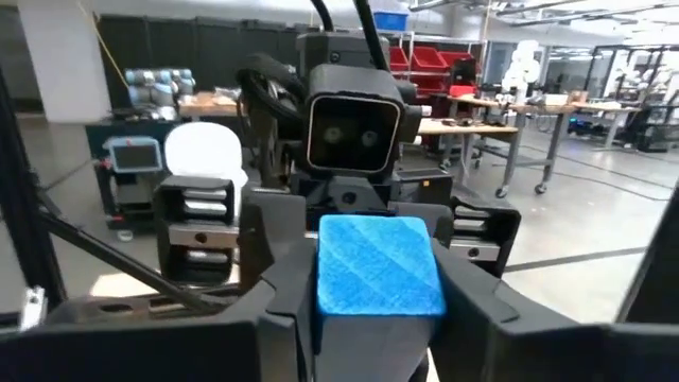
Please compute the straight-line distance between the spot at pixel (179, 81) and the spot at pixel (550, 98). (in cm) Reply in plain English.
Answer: The estimated distance from the spot at pixel (550, 98) to the spot at pixel (179, 81) is 360.4 centimetres.
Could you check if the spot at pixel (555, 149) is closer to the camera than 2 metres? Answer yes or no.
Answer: no
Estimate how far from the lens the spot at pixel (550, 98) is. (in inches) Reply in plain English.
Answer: Seen from the camera, the spot at pixel (550, 98) lies at a depth of 139.6 inches.
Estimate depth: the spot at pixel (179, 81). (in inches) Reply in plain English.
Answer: Looking through the camera, the spot at pixel (179, 81) is about 113.9 inches away.
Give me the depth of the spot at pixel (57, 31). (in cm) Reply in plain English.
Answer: In this image, the depth of the spot at pixel (57, 31) is roughly 423.2 centimetres.
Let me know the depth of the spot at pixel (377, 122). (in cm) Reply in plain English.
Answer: Seen from the camera, the spot at pixel (377, 122) lies at a depth of 17.3 centimetres.
